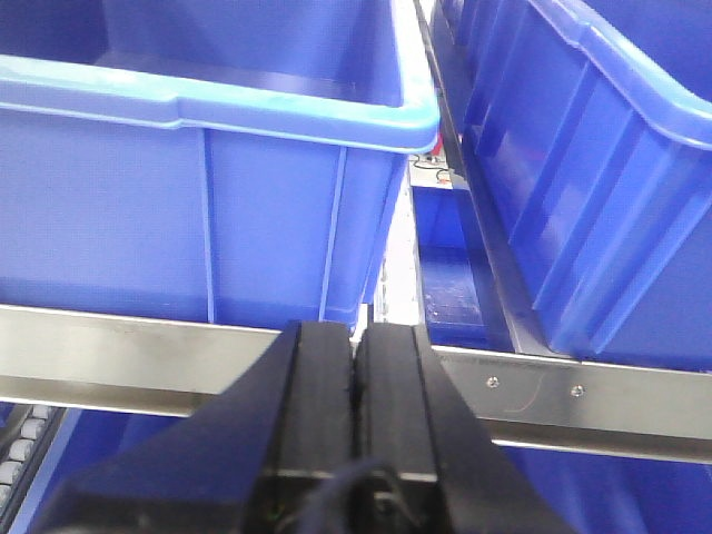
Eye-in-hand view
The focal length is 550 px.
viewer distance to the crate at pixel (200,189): 279 mm.
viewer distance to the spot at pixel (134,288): 328 mm.
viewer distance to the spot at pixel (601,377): 353 mm.
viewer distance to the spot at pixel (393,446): 81 mm.
